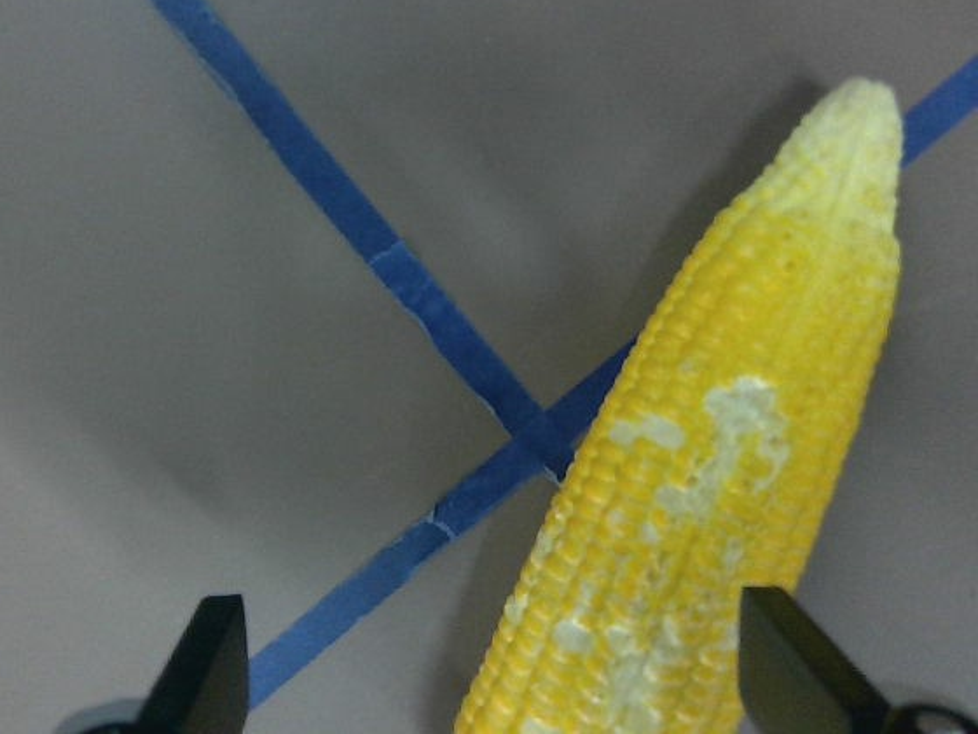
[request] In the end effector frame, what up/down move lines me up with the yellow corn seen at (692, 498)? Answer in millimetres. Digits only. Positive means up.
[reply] +23
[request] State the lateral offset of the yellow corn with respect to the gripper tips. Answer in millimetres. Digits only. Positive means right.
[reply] +39
